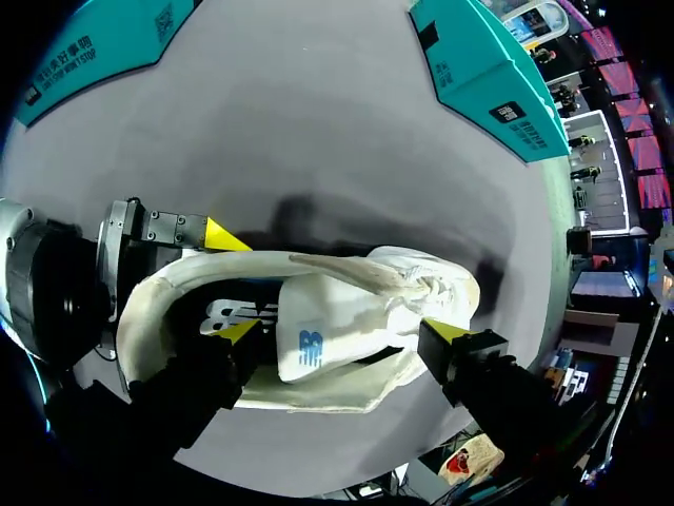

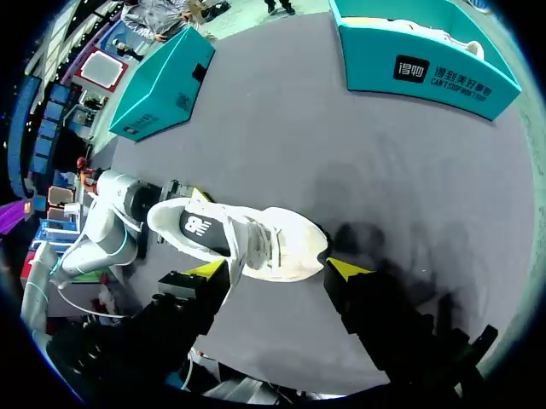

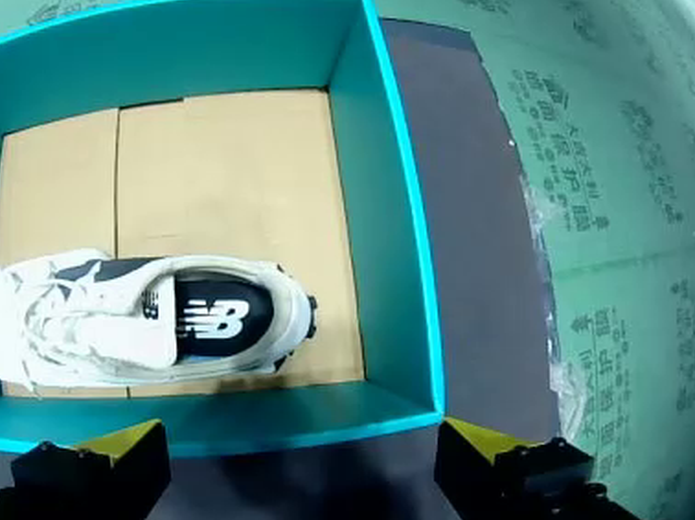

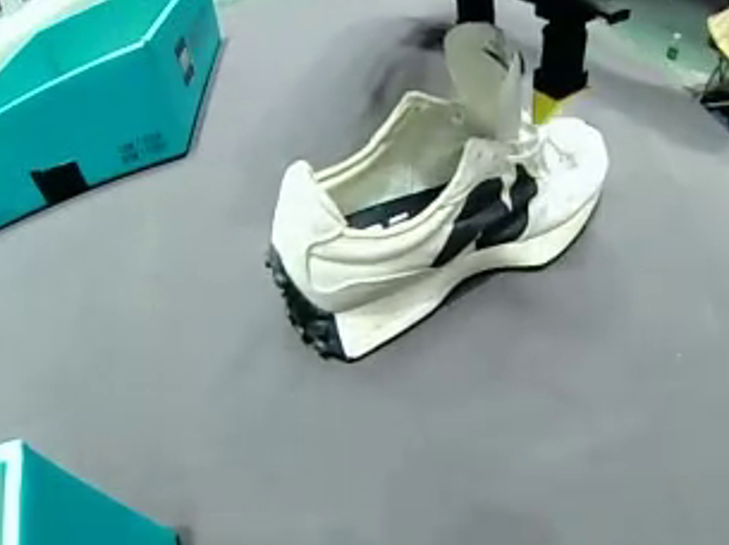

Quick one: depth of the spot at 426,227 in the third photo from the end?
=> About 0.199 m
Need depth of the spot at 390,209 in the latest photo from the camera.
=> About 0.348 m
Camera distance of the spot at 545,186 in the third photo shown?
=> About 1.414 m
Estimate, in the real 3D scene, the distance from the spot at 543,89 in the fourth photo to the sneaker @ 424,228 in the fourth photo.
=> About 0.113 m
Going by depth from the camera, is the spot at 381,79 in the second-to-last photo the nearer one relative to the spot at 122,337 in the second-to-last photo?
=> No
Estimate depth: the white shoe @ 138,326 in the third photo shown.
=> About 0.212 m
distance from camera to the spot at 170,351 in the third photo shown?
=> About 0.215 m
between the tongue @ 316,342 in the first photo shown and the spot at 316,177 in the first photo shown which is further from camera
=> The spot at 316,177 in the first photo shown
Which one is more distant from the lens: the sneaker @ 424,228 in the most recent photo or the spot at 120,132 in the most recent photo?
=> The spot at 120,132 in the most recent photo
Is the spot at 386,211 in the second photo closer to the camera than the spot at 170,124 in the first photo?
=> No
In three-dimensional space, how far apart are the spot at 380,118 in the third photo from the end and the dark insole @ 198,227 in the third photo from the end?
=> About 0.362 m
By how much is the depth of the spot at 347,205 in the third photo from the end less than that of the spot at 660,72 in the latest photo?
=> 0.333 m
